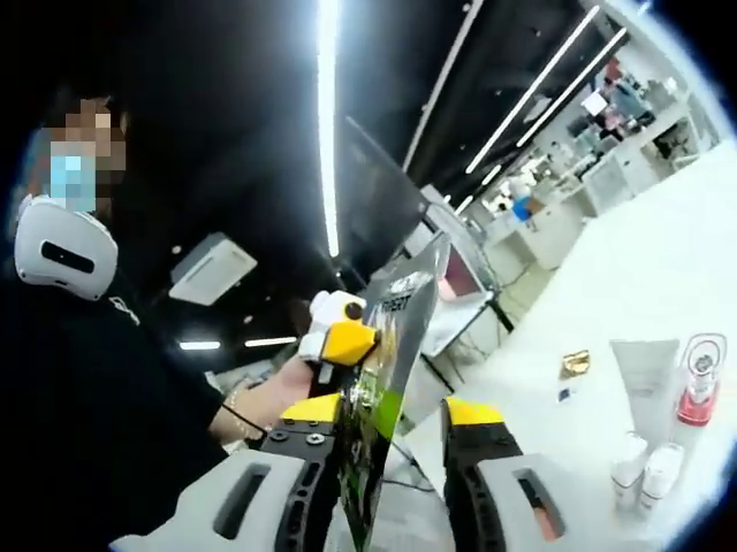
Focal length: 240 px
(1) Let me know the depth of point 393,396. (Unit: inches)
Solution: 3.6 in.
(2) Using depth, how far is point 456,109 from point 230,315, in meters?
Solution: 5.045 m.
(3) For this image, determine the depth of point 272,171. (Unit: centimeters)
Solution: 209.3 cm.
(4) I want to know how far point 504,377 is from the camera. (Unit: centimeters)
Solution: 47.7 cm.
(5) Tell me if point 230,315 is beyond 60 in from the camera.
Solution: Yep.
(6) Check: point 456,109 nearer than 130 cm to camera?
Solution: Nope.
